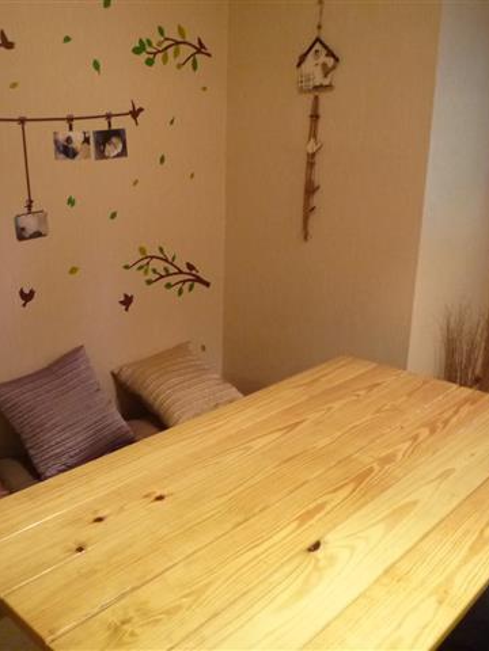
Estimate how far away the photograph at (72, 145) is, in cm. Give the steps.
Endpoints: (53, 145), (91, 145)
True size ~ 13.8 cm
Size in pixels = 91 - 53 = 38 px
Focal length ~ 630 px
Depth = focal length * true size / size in pixels = 630 * 13.8 / 38 = 228.8 cm
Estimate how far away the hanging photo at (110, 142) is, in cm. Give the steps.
Endpoints: (92, 144), (127, 144)
True size ~ 13.1 cm
Size in pixels = 127 - 92 = 35 px
Depth = focal length * true size / size in pixels = 630 * 13.1 / 35 = 235.8 cm
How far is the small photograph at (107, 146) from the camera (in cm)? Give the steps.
Endpoints: (92, 144), (127, 144)
True size ~ 13.1 cm
Size in pixels = 127 - 92 = 35 px
Depth = focal length * true size / size in pixels = 630 * 13.1 / 35 = 235.8 cm
